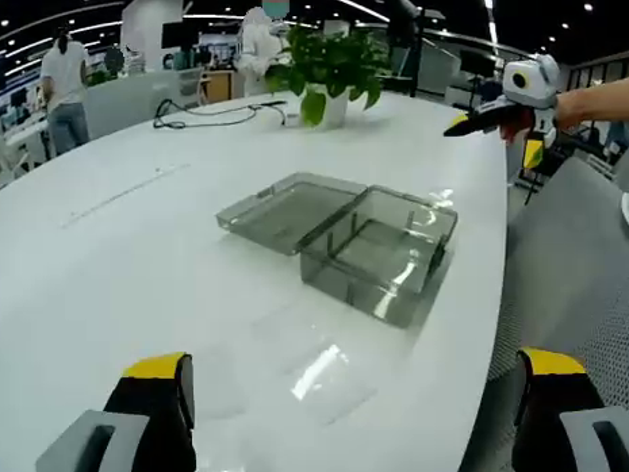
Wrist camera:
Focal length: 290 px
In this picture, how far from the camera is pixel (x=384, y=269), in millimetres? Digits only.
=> 291
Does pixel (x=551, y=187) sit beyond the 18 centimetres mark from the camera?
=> yes
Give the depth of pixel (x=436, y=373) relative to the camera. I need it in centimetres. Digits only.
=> 18.9
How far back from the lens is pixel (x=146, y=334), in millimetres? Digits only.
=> 209
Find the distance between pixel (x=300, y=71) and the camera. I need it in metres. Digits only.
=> 0.658
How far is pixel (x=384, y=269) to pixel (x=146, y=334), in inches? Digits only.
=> 9.6
